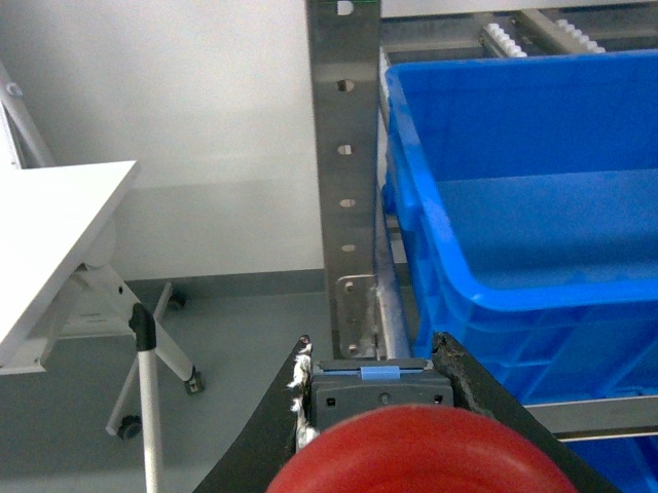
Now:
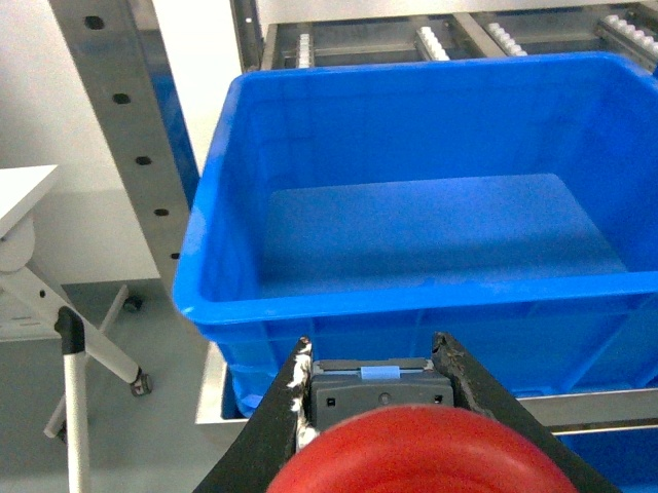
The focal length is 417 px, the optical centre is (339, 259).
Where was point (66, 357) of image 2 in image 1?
[140, 354]
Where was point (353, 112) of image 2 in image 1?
[494, 105]
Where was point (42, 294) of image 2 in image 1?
[120, 290]
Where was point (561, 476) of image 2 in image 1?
on the gripper
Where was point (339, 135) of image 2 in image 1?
[476, 128]
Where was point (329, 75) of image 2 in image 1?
[479, 68]
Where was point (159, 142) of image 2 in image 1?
[367, 130]
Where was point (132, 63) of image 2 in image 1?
[366, 49]
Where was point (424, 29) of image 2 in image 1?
[492, 25]
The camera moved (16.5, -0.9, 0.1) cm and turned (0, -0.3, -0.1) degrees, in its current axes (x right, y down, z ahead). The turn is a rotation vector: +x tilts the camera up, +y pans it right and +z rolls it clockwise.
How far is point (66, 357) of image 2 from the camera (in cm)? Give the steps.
In image 1: (140, 354)
Lens distortion: small
Corrected for the turn = (140, 354) rotated by (0, 0.3, 0.1) degrees = (143, 353)
Shift in x = 143 - 66 = 77 px
Pixels from centre = 143 - 339 = -196 px
Depth = (focal length × move right - pixels from centre × move ahead) / shift = (417 × 16.5 - (-196) × 0.1) / 77 = (6880.5 - (-19.6)) / 77 = 6900.1 / 77 = 89.6 cm
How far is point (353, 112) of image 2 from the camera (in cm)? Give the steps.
In image 1: (494, 105)
Lens distortion: small
Corrected for the turn = (494, 105) rotated by (0, 0.3, 0.1) degrees = (497, 105)
Shift in x = 497 - 353 = 144 px
Pixels from centre = 497 - 339 = 158 px
Depth = (focal length × move right - pixels from centre × move ahead) / shift = (417 × 16.5 - 158 × 0.1) / 144 = (6880.5 - 15.8) / 144 = 6864.7 / 144 = 47.7 cm
